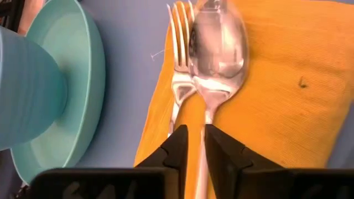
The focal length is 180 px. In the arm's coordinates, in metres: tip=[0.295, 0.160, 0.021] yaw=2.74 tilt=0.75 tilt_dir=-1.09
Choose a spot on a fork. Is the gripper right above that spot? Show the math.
Fork: at (178, 52)
Spot straight below the gripper: (211, 128)
Gap right in the image ≈ -0.022 m
Gap up in the image ≈ 0.058 m
Image right, in the arm's axes = (cos(yaw), sin(yaw)) = (cos(2.74), sin(2.74)) = (-0.920, 0.391)
Image up, in the arm's axes = (-sin(yaw), cos(yaw)) = (-0.391, -0.920)
Move = gap right · image right + gap up · image up = -0.022 · (-0.920, 0.391) + 0.058 · (-0.391, -0.920) = (-0.002, -0.062) m
New position = tip + move = (0.295, 0.160) + (-0.002, -0.062) = (0.293, 0.098) m
Length of the move = √((-0.002)² + (-0.062)²) = 0.062 m
Lined up (within 0.02 m)? 0.062 ≥ 0.02, so no
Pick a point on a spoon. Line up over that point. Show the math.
Spoon: at (218, 45)
Spot straight below the gripper: (211, 128)
Gap right in the image ≈ 0.010 m
Gap up in the image ≈ 0.056 m
Image right, in the arm's axes = (cos(yaw), sin(yaw)) = (cos(2.74), sin(2.74)) = (-0.920, 0.391)
Image up, in the arm's axes = (-sin(yaw), cos(yaw)) = (-0.391, -0.920)
Move = gap right · image right + gap up · image up = 0.010 · (-0.920, 0.391) + 0.056 · (-0.391, -0.920) = (-0.031, -0.048) m
New position = tip + move = (0.295, 0.160) + (-0.031, -0.048) = (0.264, 0.112) m
Length of the move = √((-0.031)² + (-0.048)²) = 0.057 m
Lined up before the move (within 0.02 m)? 0.057 ≥ 0.02, so no
